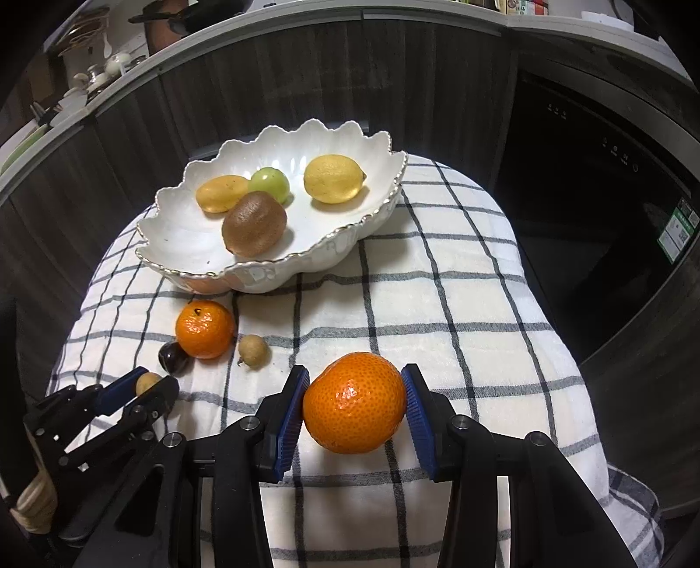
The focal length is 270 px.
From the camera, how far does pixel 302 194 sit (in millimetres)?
305

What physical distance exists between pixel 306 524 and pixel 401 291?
18.7 cm

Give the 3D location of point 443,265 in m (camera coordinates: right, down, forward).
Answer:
(0.081, -0.031, 0.234)

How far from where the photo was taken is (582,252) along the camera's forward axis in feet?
2.382

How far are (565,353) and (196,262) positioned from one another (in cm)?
35.8

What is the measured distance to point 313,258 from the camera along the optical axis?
0.176 metres

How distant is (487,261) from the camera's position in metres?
0.233

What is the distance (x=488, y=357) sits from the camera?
17.8 centimetres

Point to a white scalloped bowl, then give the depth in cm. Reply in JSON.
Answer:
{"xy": [372, 214], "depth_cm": 18.8}

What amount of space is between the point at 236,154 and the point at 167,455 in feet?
1.242

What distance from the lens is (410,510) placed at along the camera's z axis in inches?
4.81

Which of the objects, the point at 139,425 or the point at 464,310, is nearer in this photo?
the point at 139,425

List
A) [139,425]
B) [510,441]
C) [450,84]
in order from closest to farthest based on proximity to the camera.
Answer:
[510,441], [139,425], [450,84]

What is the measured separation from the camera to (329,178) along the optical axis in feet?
0.809

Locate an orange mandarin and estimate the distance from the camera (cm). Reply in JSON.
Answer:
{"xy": [354, 401], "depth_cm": 9.1}

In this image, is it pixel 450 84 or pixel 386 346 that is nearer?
pixel 386 346

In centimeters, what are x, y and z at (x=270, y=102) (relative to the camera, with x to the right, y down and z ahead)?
(-23.3, -54.7, 57.5)

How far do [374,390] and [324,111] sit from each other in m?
0.758

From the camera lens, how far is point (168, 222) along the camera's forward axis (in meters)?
0.250
